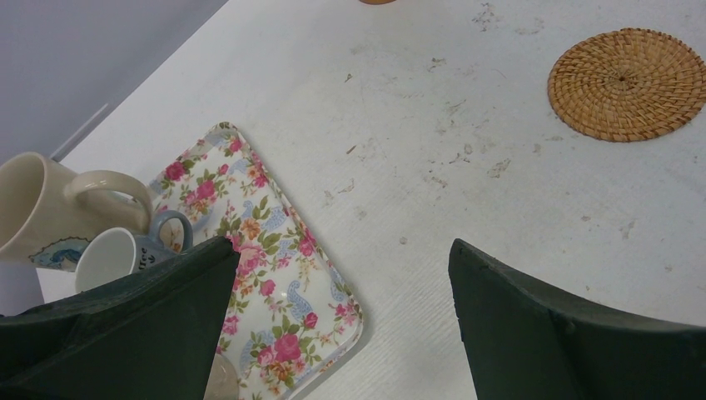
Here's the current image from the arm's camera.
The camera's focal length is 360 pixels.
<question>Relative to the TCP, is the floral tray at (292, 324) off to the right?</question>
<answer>no</answer>
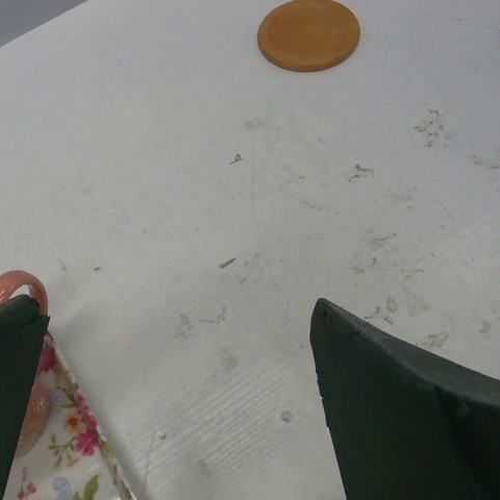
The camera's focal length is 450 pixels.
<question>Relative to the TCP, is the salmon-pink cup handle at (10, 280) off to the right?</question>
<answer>no</answer>
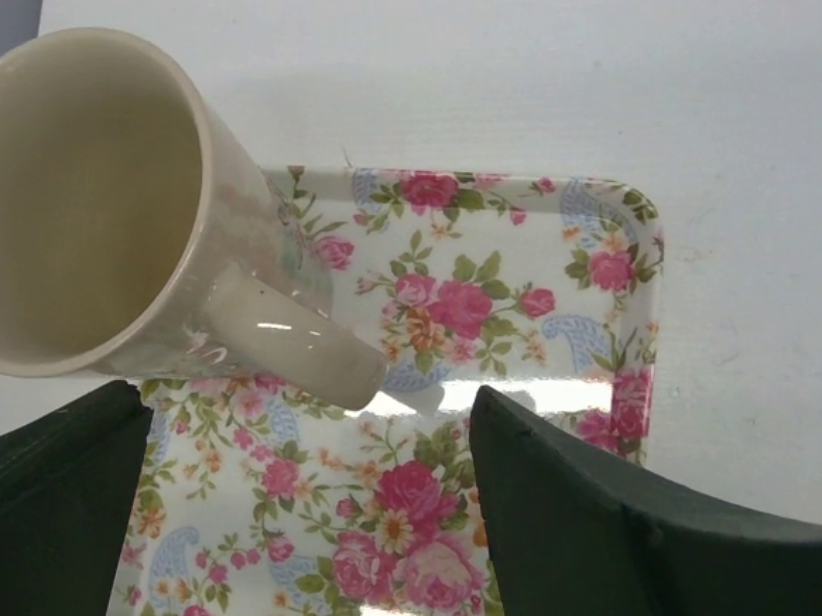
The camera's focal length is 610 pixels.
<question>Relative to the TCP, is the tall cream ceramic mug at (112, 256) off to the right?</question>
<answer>no</answer>
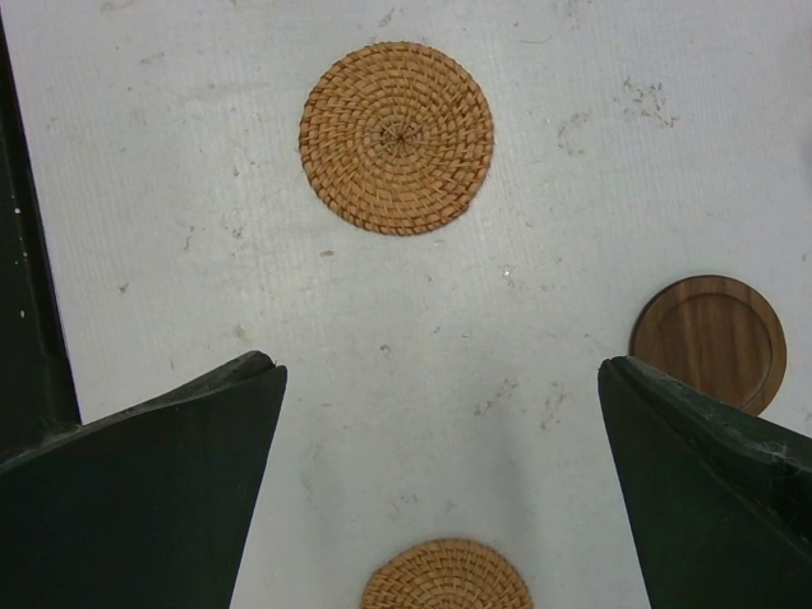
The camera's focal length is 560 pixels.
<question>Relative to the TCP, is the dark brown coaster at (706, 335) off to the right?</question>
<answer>yes</answer>
